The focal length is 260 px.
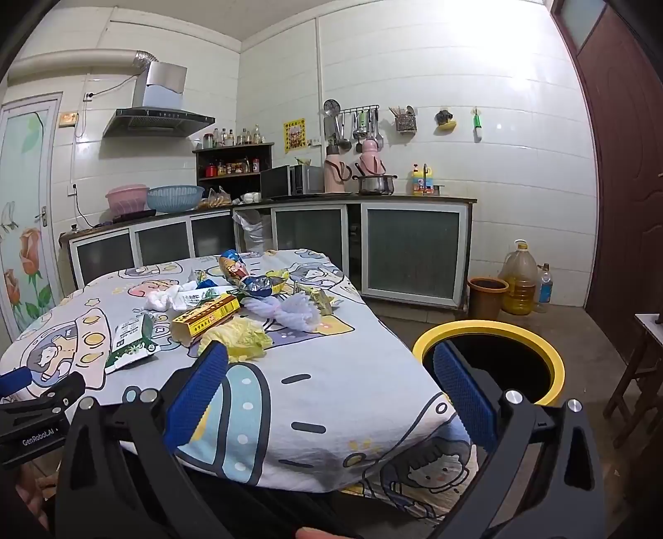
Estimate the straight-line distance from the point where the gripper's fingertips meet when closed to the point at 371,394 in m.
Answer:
0.142

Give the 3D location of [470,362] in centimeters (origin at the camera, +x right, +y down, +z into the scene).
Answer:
(28.9, 19.1, 44.5)

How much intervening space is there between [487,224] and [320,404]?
1874 millimetres

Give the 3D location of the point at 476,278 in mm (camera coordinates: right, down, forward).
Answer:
(926, 56, 1442)

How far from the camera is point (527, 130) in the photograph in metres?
1.246

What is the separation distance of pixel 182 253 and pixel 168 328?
5.073 feet

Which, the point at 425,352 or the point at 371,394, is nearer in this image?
the point at 371,394

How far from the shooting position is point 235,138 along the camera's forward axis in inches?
91.72

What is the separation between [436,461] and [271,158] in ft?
8.709

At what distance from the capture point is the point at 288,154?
226.6 centimetres

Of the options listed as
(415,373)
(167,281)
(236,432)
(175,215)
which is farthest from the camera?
(175,215)

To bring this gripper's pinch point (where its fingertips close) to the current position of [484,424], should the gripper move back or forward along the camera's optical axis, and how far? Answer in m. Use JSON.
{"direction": "back", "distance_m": 0.069}

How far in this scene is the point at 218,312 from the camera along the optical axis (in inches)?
14.35

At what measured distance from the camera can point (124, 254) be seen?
4.034 ft

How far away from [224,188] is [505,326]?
2720mm

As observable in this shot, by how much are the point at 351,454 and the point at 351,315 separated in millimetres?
247

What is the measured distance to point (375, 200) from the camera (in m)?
1.414

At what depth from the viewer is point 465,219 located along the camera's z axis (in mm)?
1196

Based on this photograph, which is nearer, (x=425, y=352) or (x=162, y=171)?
(x=425, y=352)

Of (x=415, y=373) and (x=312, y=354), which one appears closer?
(x=415, y=373)

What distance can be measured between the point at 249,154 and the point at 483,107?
2.270 m

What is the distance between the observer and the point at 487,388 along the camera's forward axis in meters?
0.070

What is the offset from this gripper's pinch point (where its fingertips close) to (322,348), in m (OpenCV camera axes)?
(-0.013, 0.063, 0.184)

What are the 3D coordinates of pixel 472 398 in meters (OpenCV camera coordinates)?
(0.050, 0.046, 0.072)

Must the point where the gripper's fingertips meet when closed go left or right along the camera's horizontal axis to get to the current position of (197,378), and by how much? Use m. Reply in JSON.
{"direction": "left", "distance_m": 0.051}

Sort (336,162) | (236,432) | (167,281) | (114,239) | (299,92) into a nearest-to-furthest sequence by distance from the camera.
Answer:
(236,432)
(167,281)
(114,239)
(336,162)
(299,92)

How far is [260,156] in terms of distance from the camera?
2411mm
